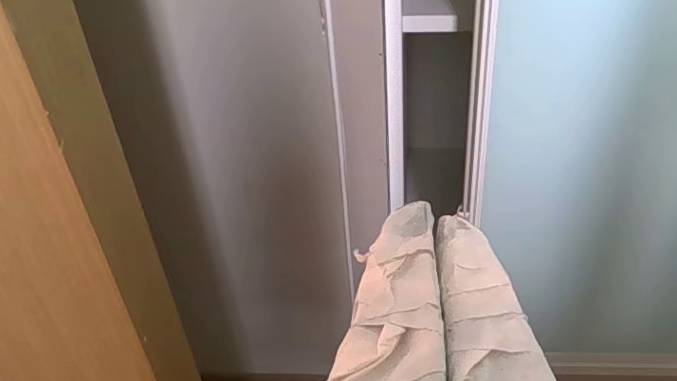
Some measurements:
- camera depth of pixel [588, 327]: 31.9 inches
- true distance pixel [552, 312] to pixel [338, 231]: 12.5 inches
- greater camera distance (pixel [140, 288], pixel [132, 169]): Pixel [132, 169]
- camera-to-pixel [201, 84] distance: 24.3 inches
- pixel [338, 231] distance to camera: 28.4 inches
